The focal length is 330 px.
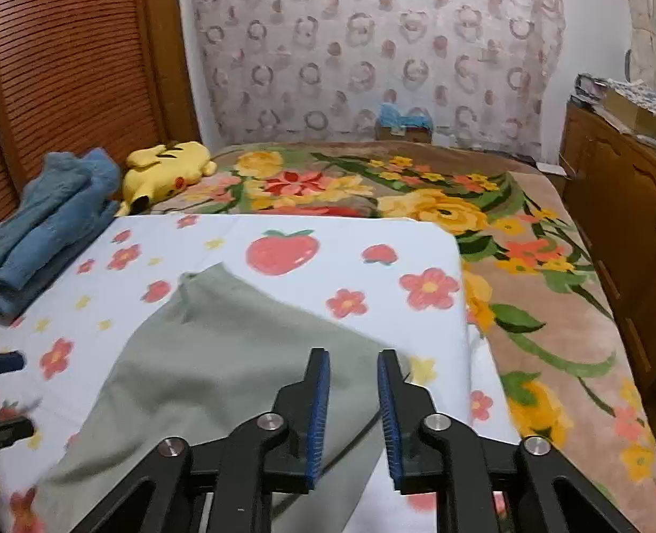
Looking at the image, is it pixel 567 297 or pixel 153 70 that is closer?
pixel 567 297

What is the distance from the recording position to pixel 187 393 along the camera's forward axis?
198mm

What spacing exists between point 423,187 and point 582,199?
1062 mm

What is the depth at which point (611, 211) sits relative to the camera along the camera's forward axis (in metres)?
1.087

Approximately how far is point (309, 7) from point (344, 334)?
2045 millimetres

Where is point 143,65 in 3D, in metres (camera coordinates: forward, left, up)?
(1.077, 0.769, 0.823)

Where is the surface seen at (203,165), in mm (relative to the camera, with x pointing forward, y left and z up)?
(1151, 454, 368)

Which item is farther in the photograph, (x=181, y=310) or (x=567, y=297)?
(x=567, y=297)

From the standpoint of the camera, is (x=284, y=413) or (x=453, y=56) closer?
(x=284, y=413)

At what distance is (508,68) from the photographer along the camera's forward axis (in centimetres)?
148.7

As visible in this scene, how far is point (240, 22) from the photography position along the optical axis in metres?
1.676

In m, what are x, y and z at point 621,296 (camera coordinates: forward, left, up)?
(0.967, -1.132, -0.101)

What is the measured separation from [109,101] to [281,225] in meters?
1.078

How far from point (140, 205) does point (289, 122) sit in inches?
51.14

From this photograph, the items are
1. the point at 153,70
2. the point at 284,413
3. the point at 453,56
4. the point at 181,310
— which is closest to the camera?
the point at 284,413

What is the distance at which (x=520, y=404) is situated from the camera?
41.8 cm

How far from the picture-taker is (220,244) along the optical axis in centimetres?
37.6

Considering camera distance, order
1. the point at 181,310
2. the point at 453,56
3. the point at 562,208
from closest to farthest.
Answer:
1. the point at 181,310
2. the point at 562,208
3. the point at 453,56

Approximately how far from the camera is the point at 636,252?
0.898 m

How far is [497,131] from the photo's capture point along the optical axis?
1.705 metres

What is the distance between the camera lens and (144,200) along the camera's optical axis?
0.963m

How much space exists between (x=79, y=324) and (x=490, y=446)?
1.206ft

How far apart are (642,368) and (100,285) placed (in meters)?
1.398
